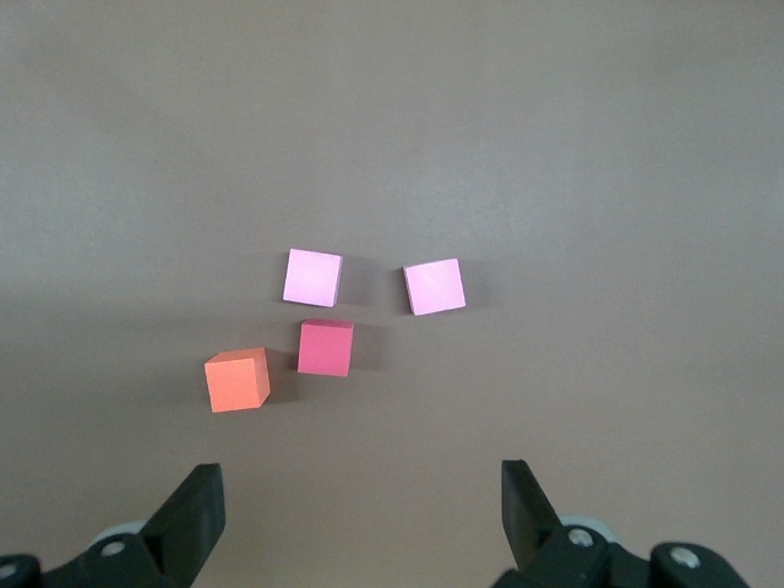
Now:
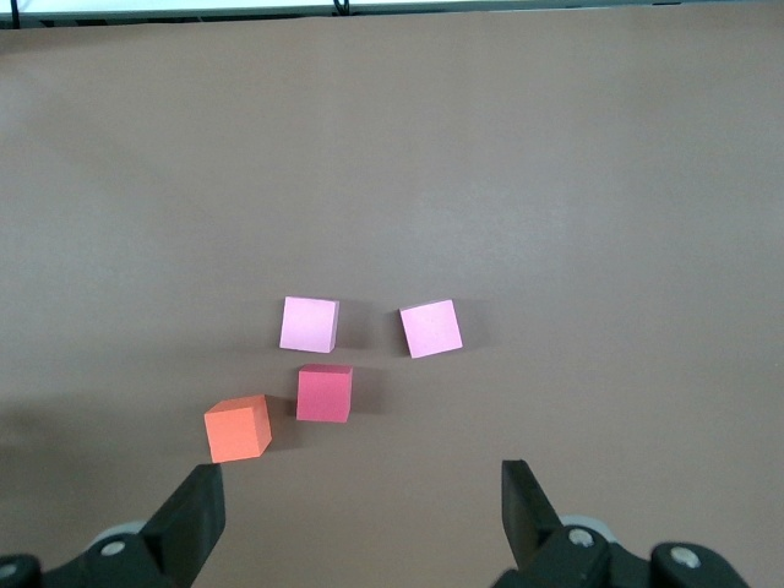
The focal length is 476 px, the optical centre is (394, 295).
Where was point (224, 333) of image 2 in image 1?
[226, 285]
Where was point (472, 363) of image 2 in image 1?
[473, 323]
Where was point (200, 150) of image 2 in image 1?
[205, 94]
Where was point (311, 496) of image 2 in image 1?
[308, 448]
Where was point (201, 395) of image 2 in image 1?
[201, 345]
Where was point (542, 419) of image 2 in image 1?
[537, 381]
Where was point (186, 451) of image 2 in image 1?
[185, 400]
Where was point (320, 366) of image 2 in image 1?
[321, 321]
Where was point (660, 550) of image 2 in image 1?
on the gripper
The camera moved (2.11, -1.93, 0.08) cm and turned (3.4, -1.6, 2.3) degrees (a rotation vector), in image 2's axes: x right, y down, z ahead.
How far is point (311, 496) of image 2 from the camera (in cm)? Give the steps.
In image 1: (308, 448)
Lens distortion: small
Corrected for the turn = (308, 448) rotated by (-3.4, 1.6, -2.3) degrees = (327, 482)
Parallax in x = 327 − 311 = 16 px
Pixels from centre = 327 − 394 = -67 px
Depth = (focal length × move right − pixels from centre × move ahead) ÷ parallax = (476 × 2.11 − (-67) × 0.08) ÷ 16 = (1004.36 − (-5.36)) ÷ 16 = 1009.72 ÷ 16 = 63.1 cm
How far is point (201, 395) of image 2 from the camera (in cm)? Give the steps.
In image 1: (201, 345)
Lens distortion: small
Corrected for the turn = (201, 345) rotated by (-3.4, 1.6, -2.3) degrees = (217, 381)
Parallax in x = 217 − 201 = 16 px
Pixels from centre = 217 − 394 = -177 px
Depth = (focal length × move right − pixels from centre × move ahead) ÷ parallax = (476 × 2.11 − (-177) × 0.08) ÷ 16 = (1004.36 − (-14.16)) ÷ 16 = 1018.52 ÷ 16 = 63.7 cm
